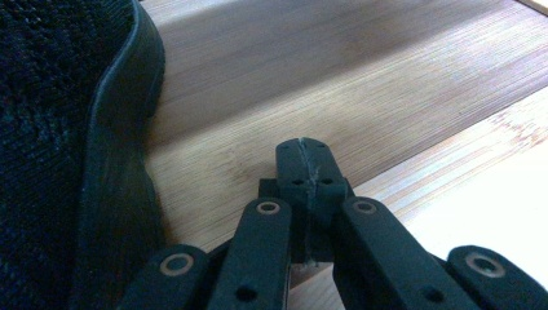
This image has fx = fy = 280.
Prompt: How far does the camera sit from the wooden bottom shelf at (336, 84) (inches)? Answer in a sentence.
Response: The wooden bottom shelf at (336, 84) has a depth from the camera of 5.7 in.

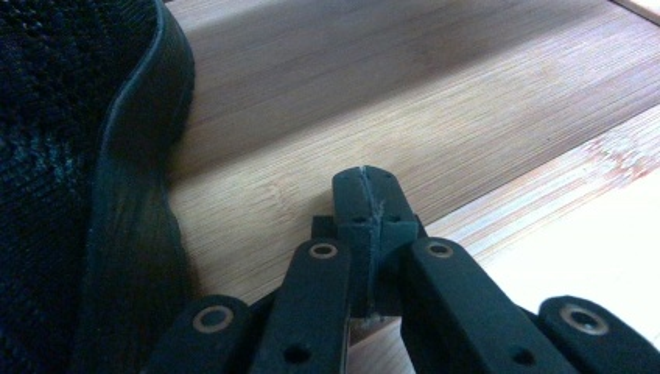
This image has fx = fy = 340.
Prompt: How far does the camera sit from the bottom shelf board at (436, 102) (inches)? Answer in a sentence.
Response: The bottom shelf board at (436, 102) has a depth from the camera of 5.6 in.

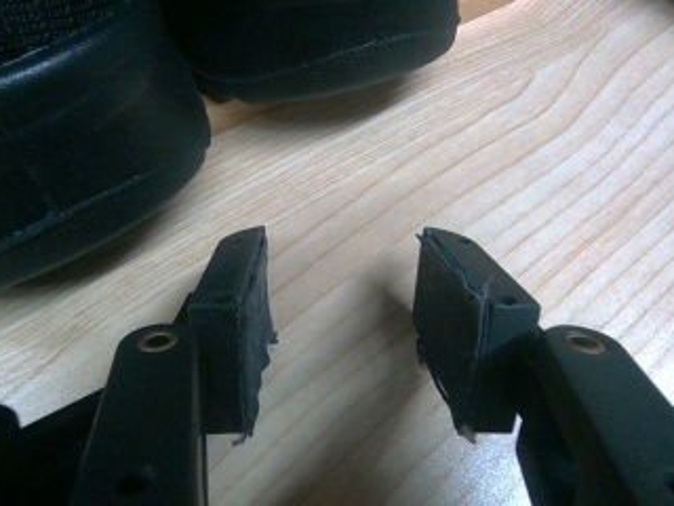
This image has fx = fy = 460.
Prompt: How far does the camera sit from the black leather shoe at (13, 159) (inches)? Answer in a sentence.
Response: The black leather shoe at (13, 159) has a depth from the camera of 2.7 in.

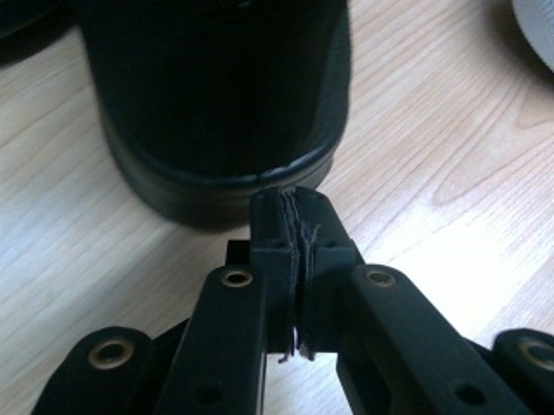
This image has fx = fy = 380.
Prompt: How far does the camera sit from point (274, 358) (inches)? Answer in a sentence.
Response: Point (274, 358) has a depth from the camera of 5.1 in.

